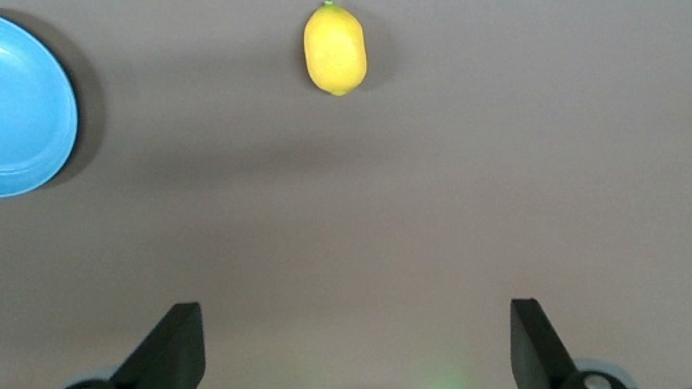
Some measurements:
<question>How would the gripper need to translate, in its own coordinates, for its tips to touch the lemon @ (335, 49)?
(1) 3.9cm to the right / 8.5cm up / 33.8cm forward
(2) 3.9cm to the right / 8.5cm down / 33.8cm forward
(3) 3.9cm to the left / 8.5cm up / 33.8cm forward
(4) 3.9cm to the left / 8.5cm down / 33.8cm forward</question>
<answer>3</answer>
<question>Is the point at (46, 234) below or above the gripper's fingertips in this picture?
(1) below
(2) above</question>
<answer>2</answer>
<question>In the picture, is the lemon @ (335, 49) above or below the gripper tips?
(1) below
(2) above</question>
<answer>2</answer>
